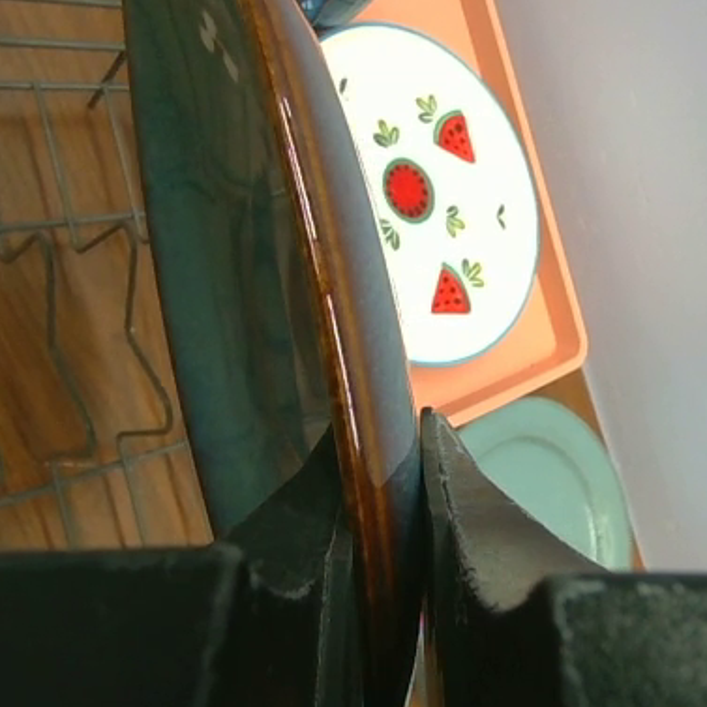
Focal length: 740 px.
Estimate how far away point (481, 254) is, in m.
0.471
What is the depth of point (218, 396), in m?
0.201
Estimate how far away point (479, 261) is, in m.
0.469
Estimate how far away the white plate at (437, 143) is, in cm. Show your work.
Physical span ≈ 19.8 cm
Edges: (404, 28), (491, 344)
Span in pixels = sqrt((491 - 404)^2 + (344 - 28)^2) = 328 px
Depth = focal length * physical span / span in pixels = 740 * 19.8 / 328 = 44.7 cm
